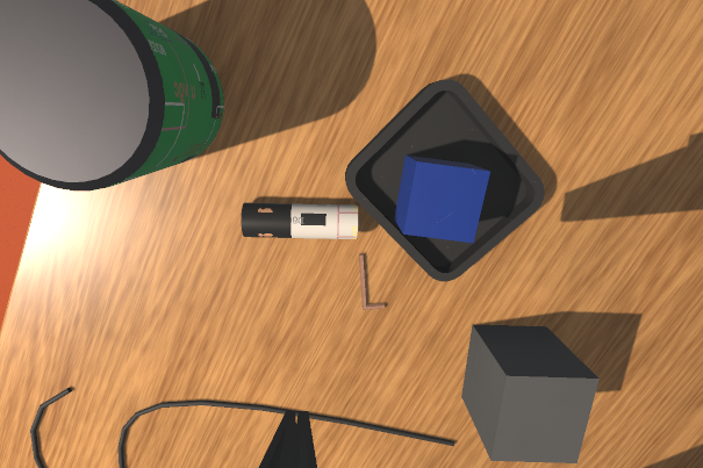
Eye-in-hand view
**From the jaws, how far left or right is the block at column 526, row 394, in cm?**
Close to 11.9cm right.

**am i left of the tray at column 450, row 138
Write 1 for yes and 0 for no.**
1

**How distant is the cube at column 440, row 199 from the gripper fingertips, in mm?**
156mm, roughly.

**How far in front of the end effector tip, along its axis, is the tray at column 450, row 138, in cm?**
17.2cm ahead.

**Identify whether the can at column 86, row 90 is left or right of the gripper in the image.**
That's left.

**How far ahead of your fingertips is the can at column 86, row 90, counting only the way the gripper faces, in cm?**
The can at column 86, row 90 is 6.3cm ahead.

